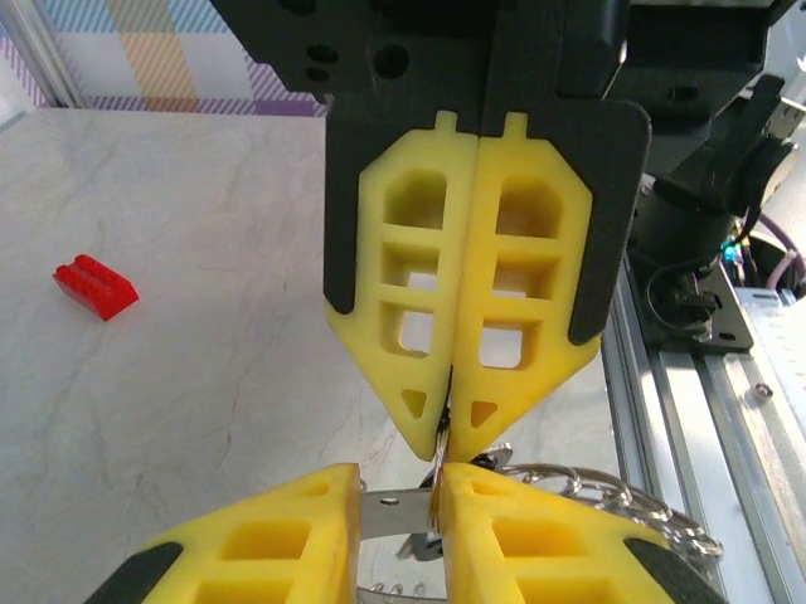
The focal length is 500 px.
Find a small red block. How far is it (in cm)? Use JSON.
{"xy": [96, 285], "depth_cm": 38.4}
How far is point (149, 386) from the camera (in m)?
0.339
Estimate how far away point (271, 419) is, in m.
0.317
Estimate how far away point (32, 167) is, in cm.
56.0
